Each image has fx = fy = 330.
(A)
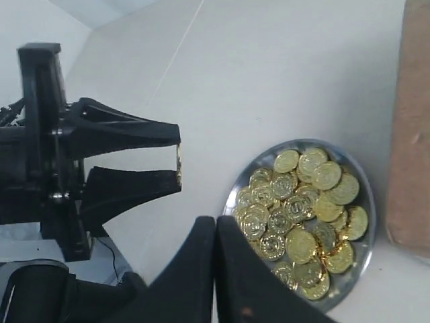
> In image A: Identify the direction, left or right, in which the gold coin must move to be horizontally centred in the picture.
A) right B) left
B)
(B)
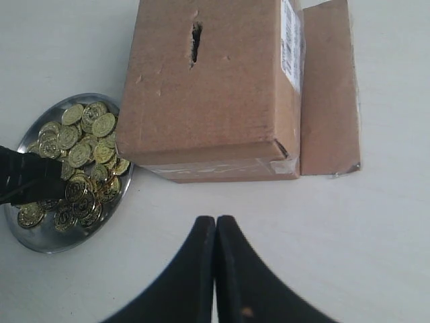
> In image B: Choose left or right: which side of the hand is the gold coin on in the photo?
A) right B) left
B)
